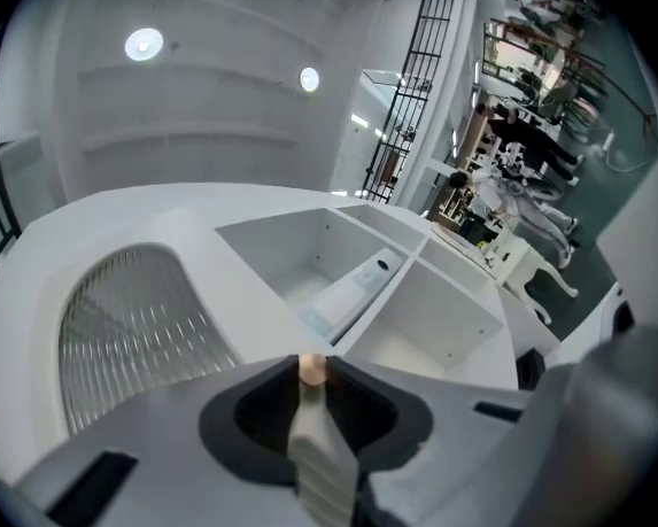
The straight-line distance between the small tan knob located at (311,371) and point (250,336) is 54mm.
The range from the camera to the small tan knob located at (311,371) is 104mm.
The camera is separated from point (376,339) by 475mm.
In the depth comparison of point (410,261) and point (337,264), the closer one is point (410,261).
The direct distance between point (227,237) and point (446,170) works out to 4292mm.
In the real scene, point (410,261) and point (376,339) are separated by 243mm, point to point.
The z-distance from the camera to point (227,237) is 328mm.
